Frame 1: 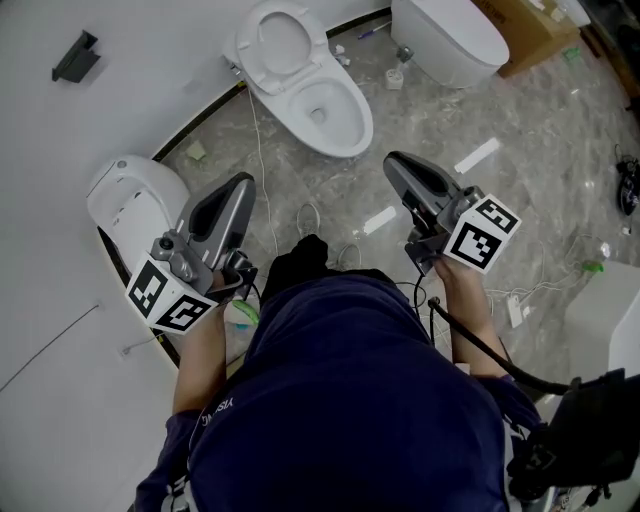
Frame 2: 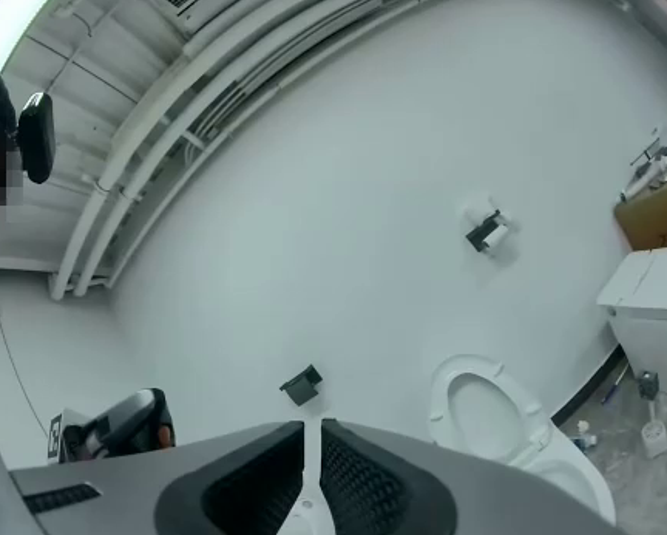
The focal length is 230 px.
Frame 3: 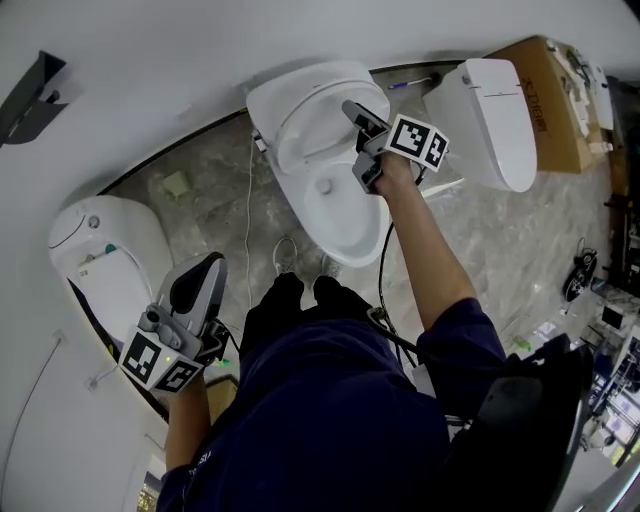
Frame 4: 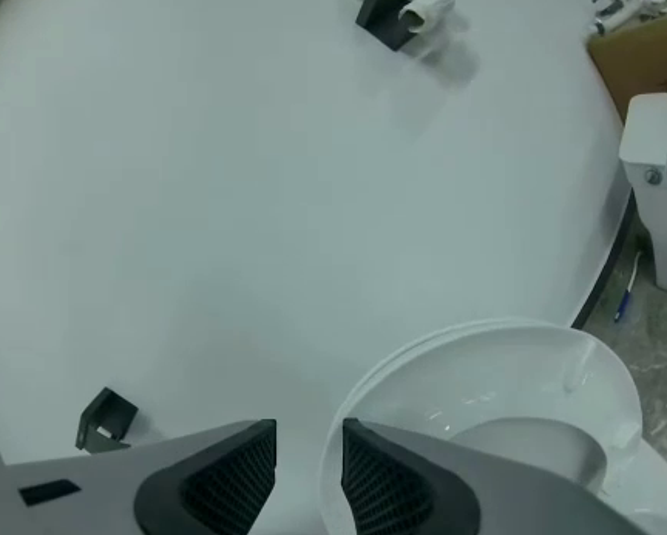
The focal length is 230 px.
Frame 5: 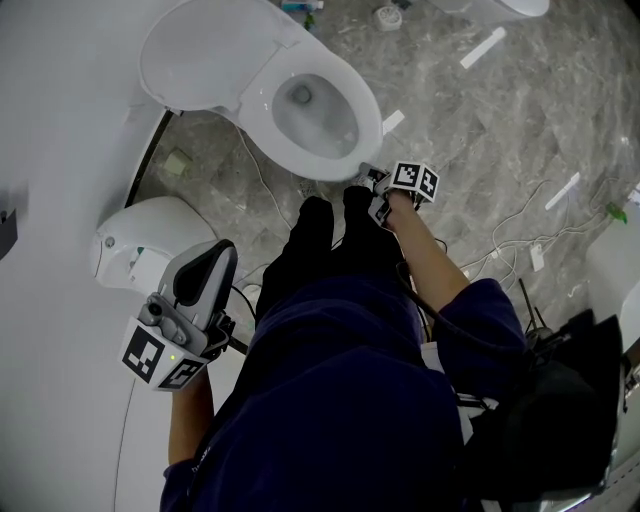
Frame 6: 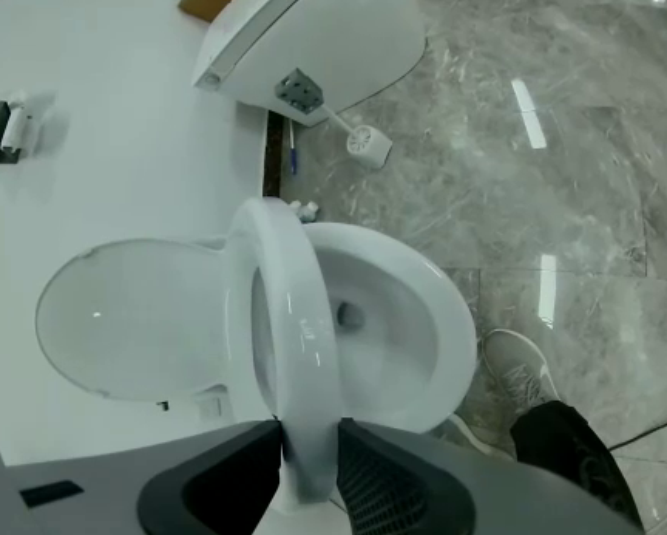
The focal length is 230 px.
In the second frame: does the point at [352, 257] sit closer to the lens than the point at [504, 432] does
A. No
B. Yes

A

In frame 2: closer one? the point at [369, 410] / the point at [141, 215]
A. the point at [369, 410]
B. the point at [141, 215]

A

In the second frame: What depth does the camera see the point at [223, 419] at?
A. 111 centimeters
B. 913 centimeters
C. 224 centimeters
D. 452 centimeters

A

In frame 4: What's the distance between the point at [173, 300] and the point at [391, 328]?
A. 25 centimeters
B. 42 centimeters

B

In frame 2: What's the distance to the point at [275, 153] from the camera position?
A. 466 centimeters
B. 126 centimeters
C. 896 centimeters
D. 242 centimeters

B

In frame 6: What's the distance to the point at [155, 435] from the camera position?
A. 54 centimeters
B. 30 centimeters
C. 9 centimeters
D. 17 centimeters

A

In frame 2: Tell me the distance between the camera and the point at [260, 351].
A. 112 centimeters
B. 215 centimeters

A

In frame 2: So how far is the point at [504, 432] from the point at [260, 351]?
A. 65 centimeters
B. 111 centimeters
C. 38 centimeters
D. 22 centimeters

B

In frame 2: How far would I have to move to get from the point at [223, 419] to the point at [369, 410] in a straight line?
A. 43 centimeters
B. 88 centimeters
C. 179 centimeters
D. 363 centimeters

B

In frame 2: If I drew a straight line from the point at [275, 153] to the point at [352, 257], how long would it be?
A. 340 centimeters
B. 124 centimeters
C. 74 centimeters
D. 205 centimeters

C

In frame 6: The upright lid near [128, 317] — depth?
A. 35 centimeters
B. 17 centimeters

A

